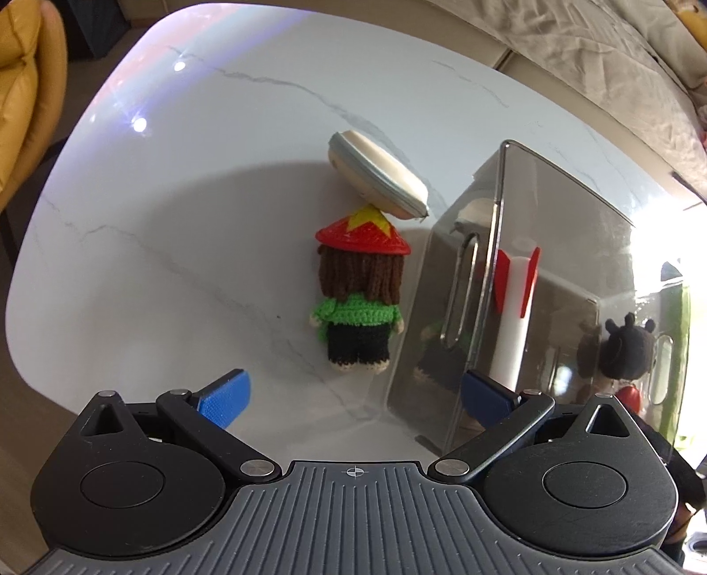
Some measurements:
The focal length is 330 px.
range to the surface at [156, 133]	29cm.
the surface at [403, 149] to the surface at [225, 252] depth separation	5cm.
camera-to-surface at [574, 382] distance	33cm.
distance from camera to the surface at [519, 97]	40cm.
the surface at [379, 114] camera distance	34cm.
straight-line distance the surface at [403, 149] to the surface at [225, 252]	22cm.
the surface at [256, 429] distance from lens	27cm.
